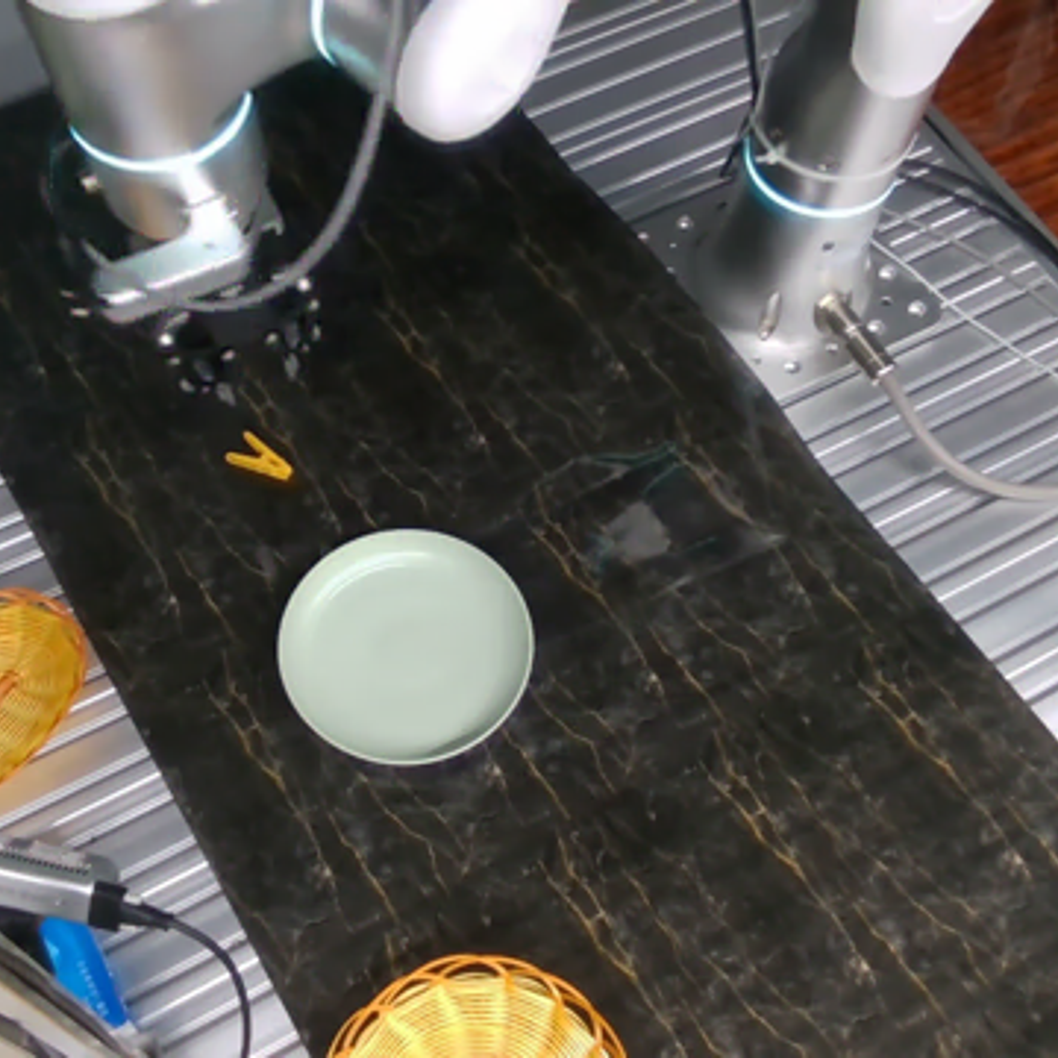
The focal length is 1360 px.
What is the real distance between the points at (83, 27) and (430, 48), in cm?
15.9
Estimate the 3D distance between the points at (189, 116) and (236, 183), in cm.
7.1
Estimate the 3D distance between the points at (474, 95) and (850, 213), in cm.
51.9
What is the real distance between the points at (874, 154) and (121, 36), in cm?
61.4
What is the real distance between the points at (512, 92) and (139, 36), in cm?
18.3
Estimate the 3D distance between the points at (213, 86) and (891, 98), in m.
0.526
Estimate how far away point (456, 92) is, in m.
0.650
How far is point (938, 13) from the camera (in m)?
0.902
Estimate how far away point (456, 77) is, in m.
0.643
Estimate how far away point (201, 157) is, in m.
0.723
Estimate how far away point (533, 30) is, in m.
0.658
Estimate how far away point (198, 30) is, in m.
0.645
